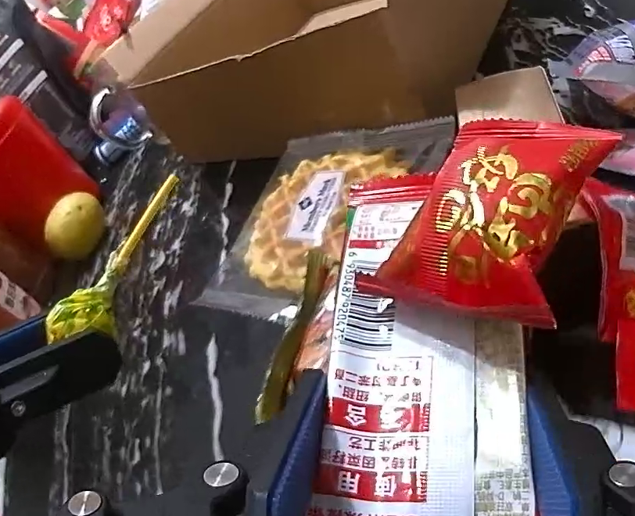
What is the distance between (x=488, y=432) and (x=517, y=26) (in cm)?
29.7

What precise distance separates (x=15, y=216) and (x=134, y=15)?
295mm

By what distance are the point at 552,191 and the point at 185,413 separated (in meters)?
0.201

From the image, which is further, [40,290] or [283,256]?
[40,290]

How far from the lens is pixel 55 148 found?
0.411 metres

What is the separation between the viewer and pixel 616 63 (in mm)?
164

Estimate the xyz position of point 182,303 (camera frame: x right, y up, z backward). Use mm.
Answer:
(-82, -27, -284)

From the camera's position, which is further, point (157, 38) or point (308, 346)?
point (157, 38)

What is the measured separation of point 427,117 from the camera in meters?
0.236

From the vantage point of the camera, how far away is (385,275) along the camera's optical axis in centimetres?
11.9

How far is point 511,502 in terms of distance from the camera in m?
0.086

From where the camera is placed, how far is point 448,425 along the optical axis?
0.100 m

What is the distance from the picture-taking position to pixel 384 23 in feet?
0.647

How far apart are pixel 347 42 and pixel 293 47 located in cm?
2.9

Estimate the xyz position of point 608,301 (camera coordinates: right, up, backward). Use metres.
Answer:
(0.082, -0.013, -0.119)

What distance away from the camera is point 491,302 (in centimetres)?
10.3

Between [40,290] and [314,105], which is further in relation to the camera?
[40,290]
